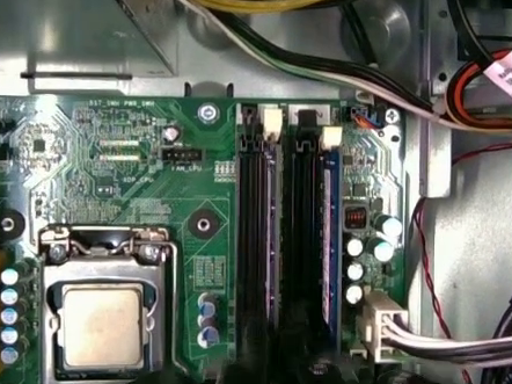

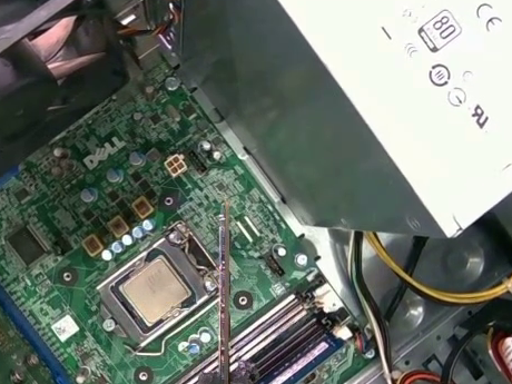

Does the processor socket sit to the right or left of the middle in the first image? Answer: Left.
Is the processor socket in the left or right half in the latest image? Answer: Left.
